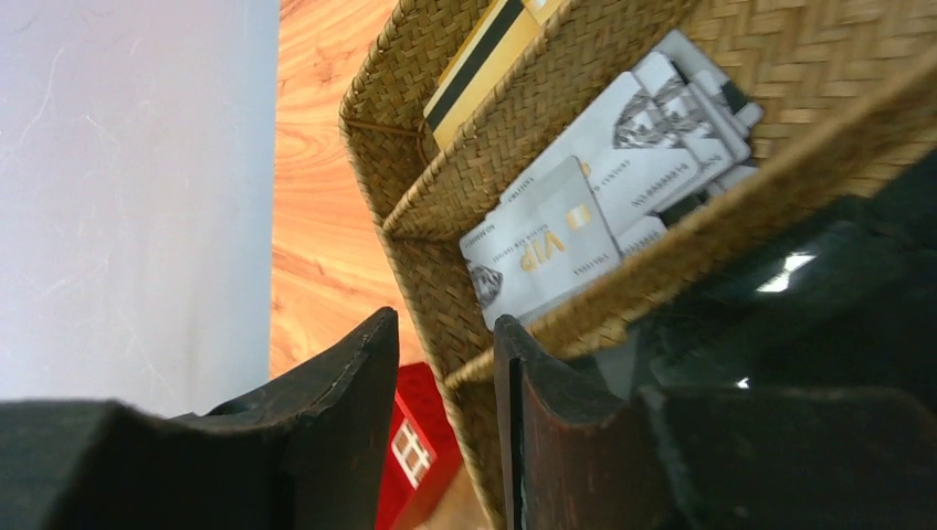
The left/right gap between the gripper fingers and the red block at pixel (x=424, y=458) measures 16 mm to the left.
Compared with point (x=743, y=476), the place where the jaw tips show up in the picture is higher.
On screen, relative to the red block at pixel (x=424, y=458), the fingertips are higher.
